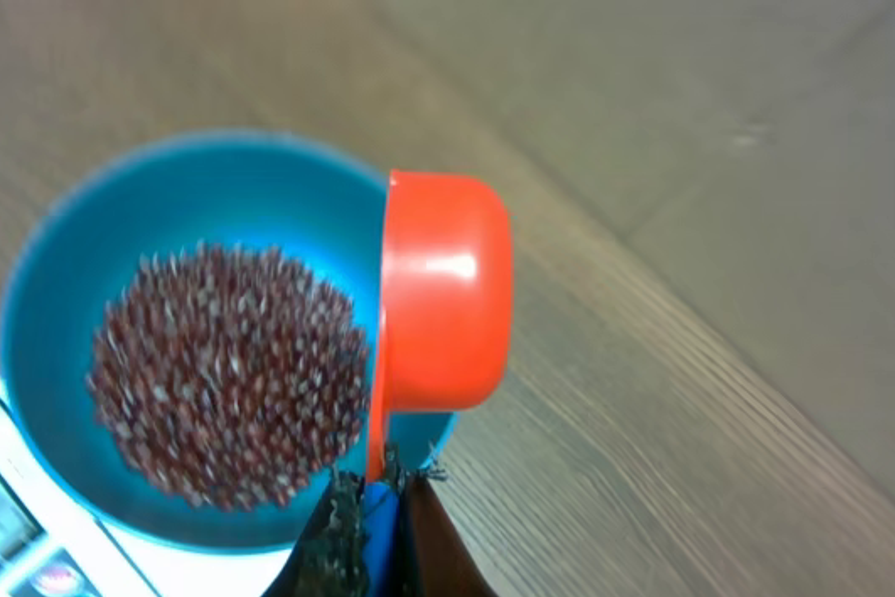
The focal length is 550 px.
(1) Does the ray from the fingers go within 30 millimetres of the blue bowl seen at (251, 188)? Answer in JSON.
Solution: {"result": false}
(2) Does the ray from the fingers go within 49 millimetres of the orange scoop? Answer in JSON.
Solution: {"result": true}
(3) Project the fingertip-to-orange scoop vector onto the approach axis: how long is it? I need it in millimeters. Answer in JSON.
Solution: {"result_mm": 28}
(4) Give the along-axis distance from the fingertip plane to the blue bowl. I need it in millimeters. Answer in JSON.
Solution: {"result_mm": 182}
